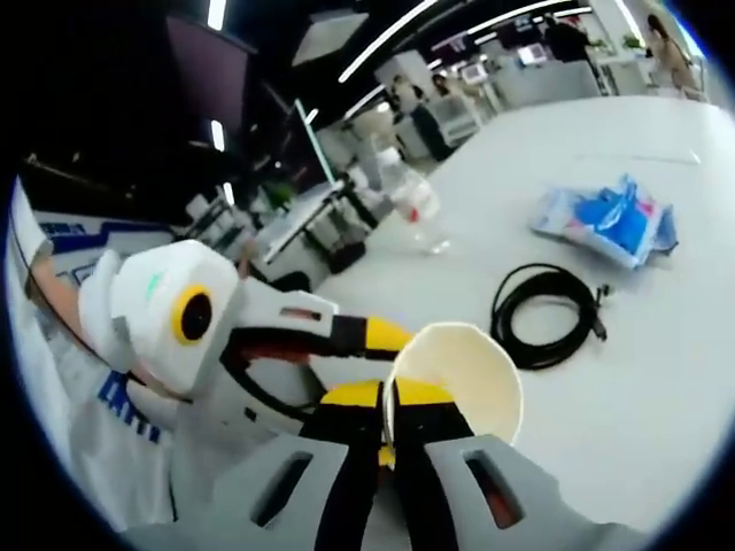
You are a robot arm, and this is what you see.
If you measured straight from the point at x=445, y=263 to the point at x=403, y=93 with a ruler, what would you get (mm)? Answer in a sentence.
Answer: The point at x=445, y=263 and the point at x=403, y=93 sit about 3569 millimetres from each other.
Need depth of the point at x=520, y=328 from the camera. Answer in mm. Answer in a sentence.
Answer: Looking through the camera, the point at x=520, y=328 is about 202 millimetres away.
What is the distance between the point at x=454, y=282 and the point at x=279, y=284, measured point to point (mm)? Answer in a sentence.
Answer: In the real scene, the point at x=454, y=282 and the point at x=279, y=284 are separated by 1553 millimetres, point to point.
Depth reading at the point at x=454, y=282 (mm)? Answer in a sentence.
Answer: The estimated depth of the point at x=454, y=282 from the camera is 307 millimetres.
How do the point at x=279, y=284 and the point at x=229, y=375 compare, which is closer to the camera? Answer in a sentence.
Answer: Looking at the point at x=279, y=284 and the point at x=229, y=375, what sits nearer the lens is the point at x=229, y=375.
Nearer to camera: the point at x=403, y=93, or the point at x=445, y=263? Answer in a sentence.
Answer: Of the point at x=445, y=263 and the point at x=403, y=93, the one nearer the lens is the point at x=445, y=263.
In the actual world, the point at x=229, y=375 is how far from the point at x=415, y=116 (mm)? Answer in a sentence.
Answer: A string stretched from the point at x=229, y=375 to the point at x=415, y=116 would measure 3724 millimetres.
